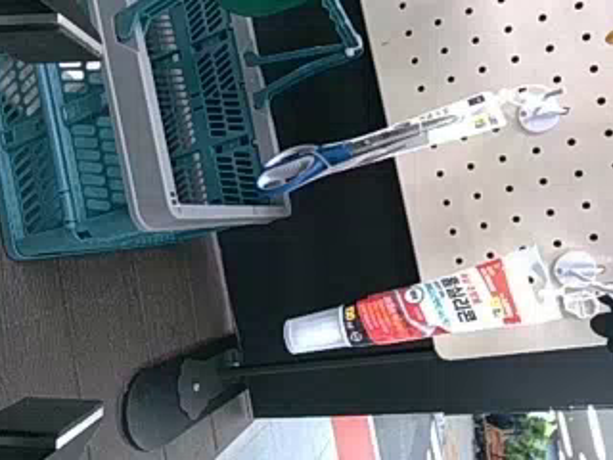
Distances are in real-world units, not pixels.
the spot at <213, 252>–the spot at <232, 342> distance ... 5.3in
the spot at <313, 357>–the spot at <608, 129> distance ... 17.1in
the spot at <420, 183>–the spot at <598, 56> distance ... 8.5in
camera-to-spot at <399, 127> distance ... 14.0in
